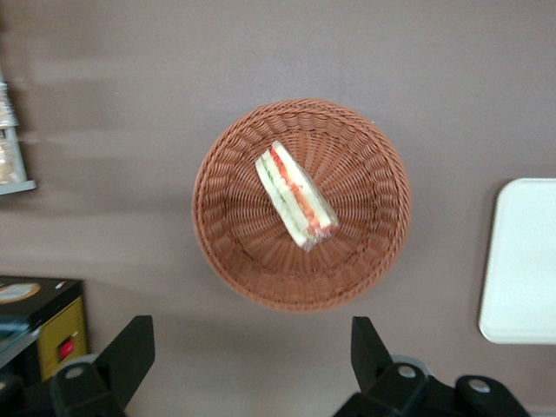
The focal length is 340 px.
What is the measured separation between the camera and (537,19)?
1.458 ft

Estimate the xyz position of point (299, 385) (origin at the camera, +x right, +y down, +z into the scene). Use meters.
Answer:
(0.032, 0.295, 0.575)

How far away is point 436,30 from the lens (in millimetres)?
450

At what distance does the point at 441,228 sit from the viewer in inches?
20.04

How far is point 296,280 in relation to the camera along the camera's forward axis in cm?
51.1

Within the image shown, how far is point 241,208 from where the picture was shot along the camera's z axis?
498 millimetres

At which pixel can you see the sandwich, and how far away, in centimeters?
(295, 195), 40.3 centimeters

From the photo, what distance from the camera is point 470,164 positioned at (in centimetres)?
48.7

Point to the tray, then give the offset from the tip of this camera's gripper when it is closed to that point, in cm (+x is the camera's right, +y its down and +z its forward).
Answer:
[522,261], offset (38.4, 2.3, 35.1)

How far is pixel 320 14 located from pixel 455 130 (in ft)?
0.814

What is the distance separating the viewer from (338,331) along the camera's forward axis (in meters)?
0.551

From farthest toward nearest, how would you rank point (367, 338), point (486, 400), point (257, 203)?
1. point (257, 203)
2. point (367, 338)
3. point (486, 400)

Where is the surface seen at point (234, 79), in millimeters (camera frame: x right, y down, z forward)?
(-63, -186, 469)

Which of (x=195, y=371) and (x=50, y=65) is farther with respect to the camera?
(x=195, y=371)

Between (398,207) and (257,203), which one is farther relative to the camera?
(257,203)

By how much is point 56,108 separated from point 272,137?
0.316 meters

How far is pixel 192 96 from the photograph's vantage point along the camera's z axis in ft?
1.561

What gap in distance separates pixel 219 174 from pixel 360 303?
0.986 feet
